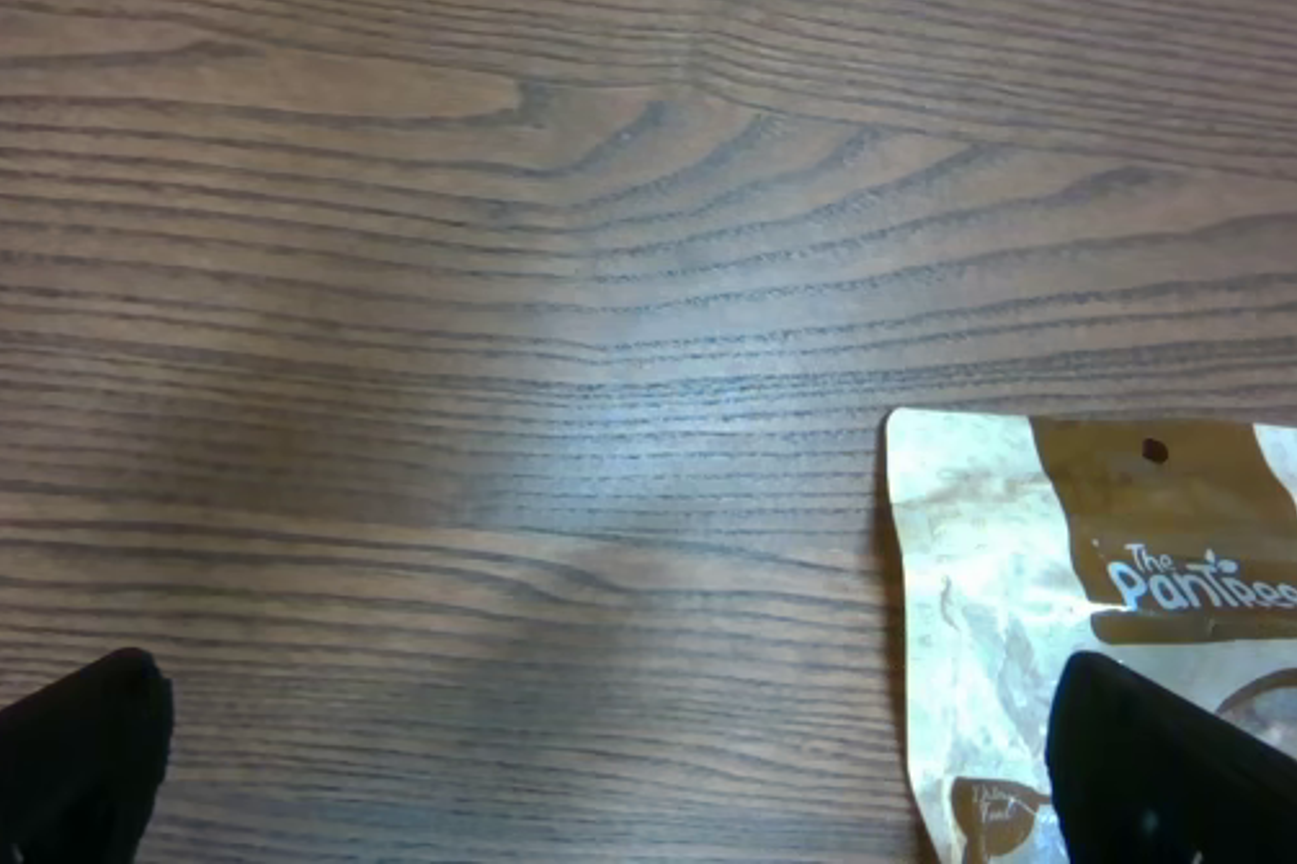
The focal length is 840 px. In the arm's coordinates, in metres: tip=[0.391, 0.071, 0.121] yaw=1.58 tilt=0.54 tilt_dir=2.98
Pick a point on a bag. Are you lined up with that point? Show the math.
Bag: at (1195, 550)
Where the gripper would land: (544, 565)
Offset right in the image ~ 0.174 m
Offset up in the image ~ 0.005 m
Image right, in the arm's axes = (cos(yaw), sin(yaw)) = (cos(1.58), sin(1.58)) = (-0.009, 1.000)
Image up, in the arm's axes = (-sin(yaw), cos(yaw)) = (-1.000, -0.009)
Move = offset right * image right + offset up * image up = 0.174 * (-0.009, 1.000) + 0.005 * (-1.000, -0.009) = (-0.007, 0.174) m
Target = tip + move = (0.391, 0.071) + (-0.007, 0.174) = (0.384, 0.245) m
Length of the move = sqrt((-0.007)**2 + 0.174**2) = 0.174 m
Lined up (within 0.02 m)? 0.174 >= 0.02, so no
